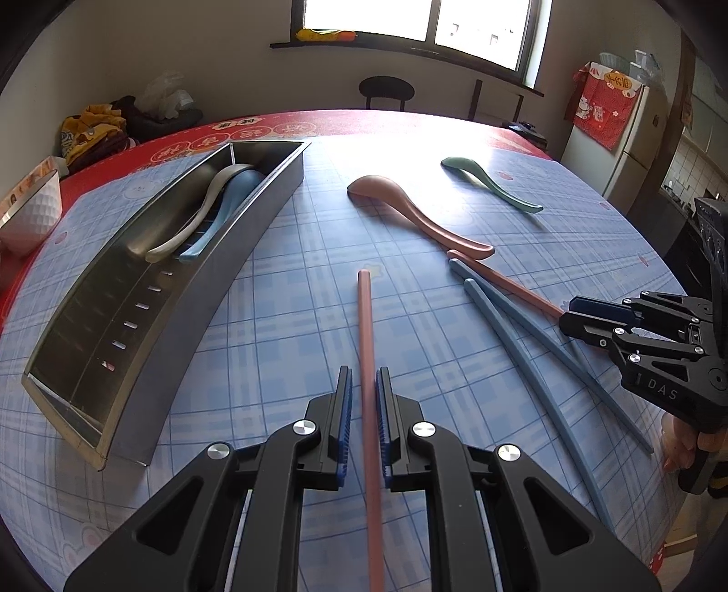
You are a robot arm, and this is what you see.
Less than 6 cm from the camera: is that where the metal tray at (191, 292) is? No
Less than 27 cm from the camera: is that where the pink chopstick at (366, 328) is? Yes
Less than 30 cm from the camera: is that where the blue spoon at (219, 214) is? Yes
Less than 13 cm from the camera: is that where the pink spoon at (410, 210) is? No
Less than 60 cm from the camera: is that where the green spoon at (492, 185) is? Yes
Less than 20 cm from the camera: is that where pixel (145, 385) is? Yes
